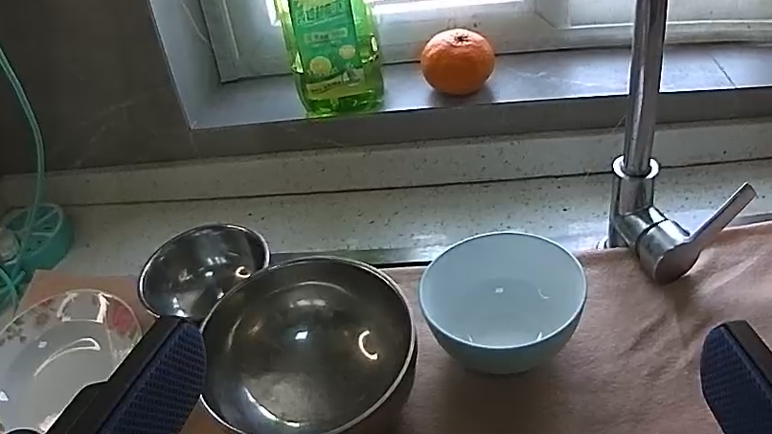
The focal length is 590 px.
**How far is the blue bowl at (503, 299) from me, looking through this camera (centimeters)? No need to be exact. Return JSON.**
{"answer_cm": 41}

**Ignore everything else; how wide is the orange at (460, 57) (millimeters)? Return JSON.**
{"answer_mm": 73}

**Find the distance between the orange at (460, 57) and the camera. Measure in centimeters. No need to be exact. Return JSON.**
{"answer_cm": 58}

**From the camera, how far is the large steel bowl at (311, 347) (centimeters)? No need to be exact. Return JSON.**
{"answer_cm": 38}

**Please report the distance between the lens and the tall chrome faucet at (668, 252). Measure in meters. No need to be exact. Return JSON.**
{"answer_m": 0.42}

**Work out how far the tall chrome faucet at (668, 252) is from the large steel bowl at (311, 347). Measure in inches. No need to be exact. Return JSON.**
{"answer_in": 10}

